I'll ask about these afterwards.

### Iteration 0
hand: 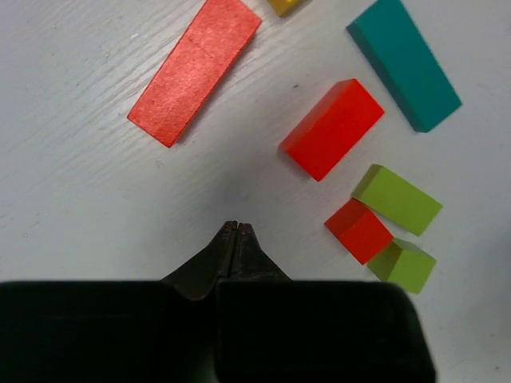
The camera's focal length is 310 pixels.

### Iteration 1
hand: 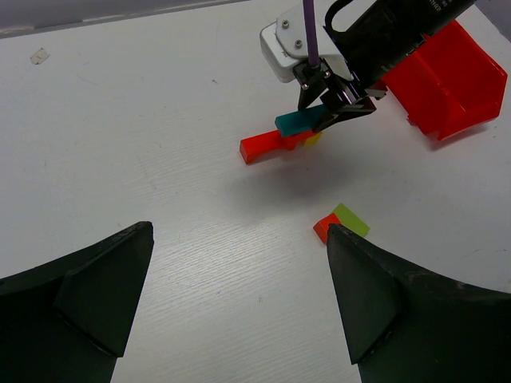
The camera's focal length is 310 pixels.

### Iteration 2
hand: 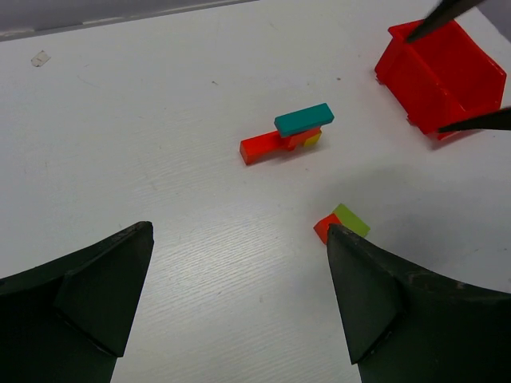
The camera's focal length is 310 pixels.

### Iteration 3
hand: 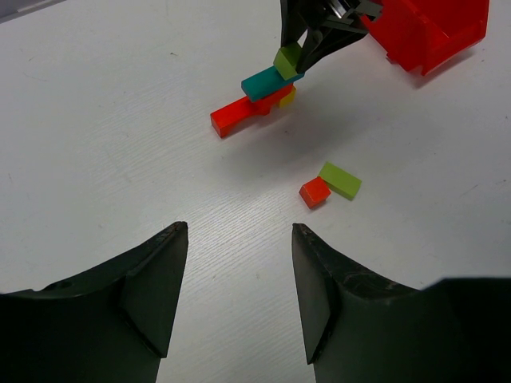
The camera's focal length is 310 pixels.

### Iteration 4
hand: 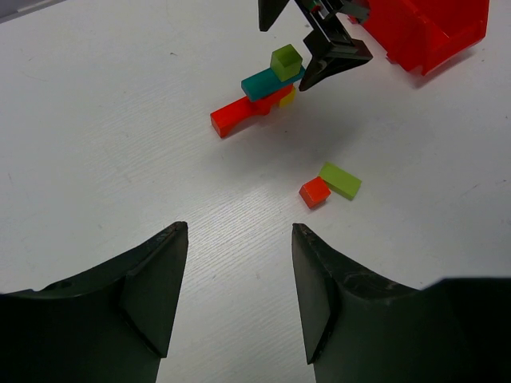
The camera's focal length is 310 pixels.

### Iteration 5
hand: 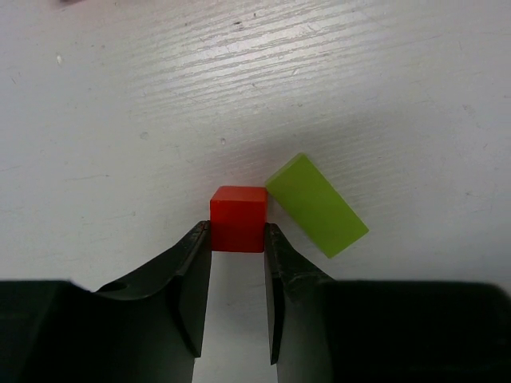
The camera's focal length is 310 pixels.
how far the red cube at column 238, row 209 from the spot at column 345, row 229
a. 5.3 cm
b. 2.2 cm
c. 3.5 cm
a.
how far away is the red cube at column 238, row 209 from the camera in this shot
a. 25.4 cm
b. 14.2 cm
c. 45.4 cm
b.
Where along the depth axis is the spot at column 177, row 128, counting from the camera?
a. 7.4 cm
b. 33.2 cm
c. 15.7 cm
c.
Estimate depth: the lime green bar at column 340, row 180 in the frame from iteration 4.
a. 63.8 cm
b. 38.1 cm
b.
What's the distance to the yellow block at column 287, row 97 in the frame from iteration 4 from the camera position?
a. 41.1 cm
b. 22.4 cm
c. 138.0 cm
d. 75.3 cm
a.
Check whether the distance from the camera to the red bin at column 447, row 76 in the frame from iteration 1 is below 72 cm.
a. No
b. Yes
b.
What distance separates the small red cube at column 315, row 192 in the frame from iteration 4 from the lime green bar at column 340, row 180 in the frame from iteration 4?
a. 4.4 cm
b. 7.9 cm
a.
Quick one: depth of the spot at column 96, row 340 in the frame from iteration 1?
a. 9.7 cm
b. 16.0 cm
a.
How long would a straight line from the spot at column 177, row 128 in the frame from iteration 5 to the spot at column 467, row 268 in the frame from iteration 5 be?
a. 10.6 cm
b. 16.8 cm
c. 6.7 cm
b.
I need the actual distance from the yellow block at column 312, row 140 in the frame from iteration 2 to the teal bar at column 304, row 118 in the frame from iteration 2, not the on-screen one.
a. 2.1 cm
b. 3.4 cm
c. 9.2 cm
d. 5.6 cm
d.
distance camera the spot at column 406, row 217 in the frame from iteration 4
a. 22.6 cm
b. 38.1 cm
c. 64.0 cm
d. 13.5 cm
b.
